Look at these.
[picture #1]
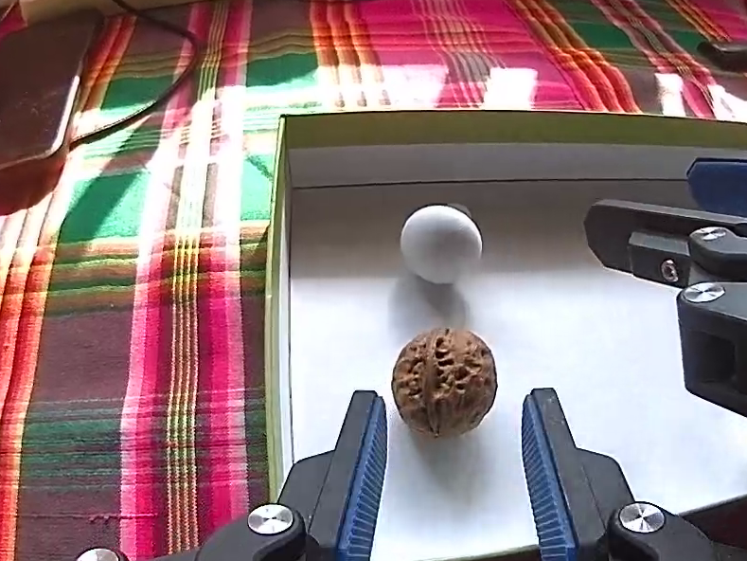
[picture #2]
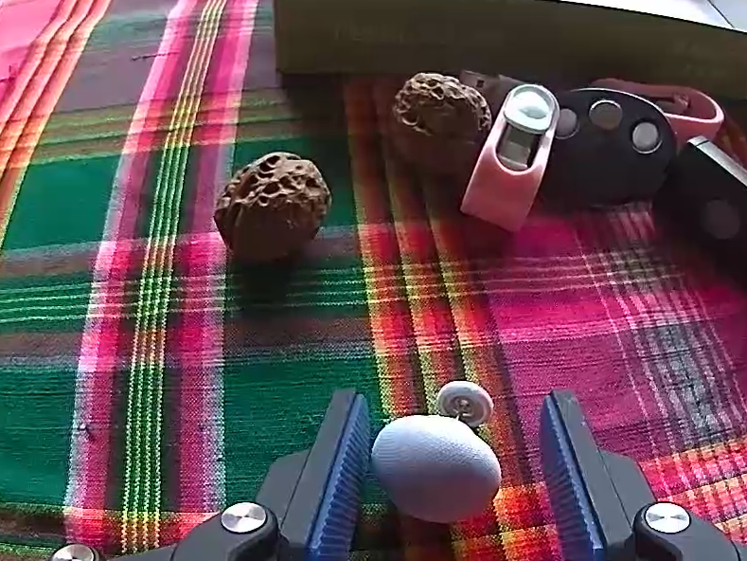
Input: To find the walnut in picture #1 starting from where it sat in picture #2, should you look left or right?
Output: Right.
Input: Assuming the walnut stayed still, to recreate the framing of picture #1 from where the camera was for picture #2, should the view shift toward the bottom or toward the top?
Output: Toward the top.
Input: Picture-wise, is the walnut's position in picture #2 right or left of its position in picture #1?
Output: Left.
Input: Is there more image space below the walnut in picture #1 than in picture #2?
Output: No.
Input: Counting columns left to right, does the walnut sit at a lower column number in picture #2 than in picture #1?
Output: Yes.
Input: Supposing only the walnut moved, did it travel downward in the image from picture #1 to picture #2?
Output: No.
